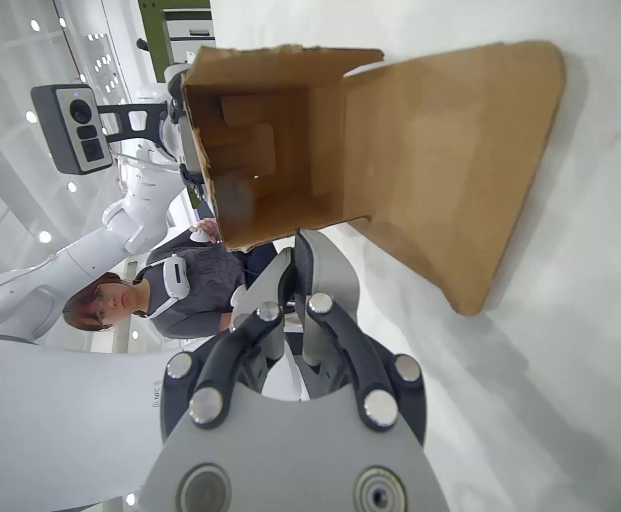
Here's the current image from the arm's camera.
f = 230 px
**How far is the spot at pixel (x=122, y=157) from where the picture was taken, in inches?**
12.3 in.

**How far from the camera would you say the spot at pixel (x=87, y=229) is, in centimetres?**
489.2 cm, roughly.

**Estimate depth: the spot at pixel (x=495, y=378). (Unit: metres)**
About 0.075 m.

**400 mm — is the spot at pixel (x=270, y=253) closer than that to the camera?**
No

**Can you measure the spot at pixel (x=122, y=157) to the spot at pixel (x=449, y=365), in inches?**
Approximately 16.6 in.

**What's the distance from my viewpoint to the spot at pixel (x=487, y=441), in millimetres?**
Close to 82 mm.

